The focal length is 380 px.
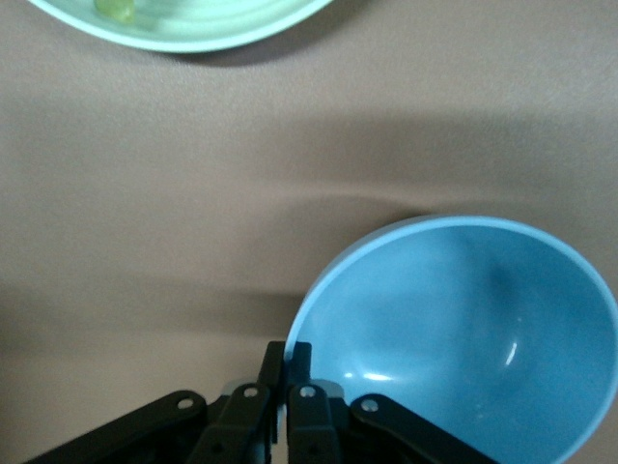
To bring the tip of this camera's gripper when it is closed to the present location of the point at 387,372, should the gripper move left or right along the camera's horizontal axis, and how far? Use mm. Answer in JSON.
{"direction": "right", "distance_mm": 49}

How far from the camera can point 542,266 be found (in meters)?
0.147

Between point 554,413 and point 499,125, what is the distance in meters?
0.124

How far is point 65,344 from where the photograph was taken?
21.9 cm

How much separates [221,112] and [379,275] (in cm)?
10.5

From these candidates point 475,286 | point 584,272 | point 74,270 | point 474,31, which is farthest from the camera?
point 74,270

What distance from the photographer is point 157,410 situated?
0.107 meters

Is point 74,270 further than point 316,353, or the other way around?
point 74,270

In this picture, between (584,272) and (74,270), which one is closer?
(584,272)

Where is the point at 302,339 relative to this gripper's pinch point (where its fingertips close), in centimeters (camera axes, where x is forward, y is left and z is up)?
(0.5, -0.6, 1.5)

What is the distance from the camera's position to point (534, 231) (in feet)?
0.410

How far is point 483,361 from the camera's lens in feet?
0.595

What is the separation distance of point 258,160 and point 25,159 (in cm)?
11.7

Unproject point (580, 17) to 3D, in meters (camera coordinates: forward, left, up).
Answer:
(0.152, -0.110, 0.089)

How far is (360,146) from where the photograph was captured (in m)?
0.174

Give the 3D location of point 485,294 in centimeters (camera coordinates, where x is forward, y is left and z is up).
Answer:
(17.6, -8.2, -2.8)

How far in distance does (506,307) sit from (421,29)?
0.129m

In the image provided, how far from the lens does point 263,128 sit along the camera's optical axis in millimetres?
173

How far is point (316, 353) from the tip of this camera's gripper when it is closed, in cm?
1.9

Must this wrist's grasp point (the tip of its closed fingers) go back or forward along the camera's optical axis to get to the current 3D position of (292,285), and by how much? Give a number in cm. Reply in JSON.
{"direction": "forward", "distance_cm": 3.4}

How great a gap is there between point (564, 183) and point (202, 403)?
18.0 centimetres

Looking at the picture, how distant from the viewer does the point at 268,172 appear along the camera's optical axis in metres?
0.180

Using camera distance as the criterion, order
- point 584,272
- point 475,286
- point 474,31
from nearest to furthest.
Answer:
point 584,272, point 474,31, point 475,286

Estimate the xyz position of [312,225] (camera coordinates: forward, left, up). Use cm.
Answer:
(18.7, 0.0, 0.5)

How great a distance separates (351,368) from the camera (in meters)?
0.190

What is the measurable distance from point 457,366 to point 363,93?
140 millimetres

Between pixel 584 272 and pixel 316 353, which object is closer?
pixel 584 272
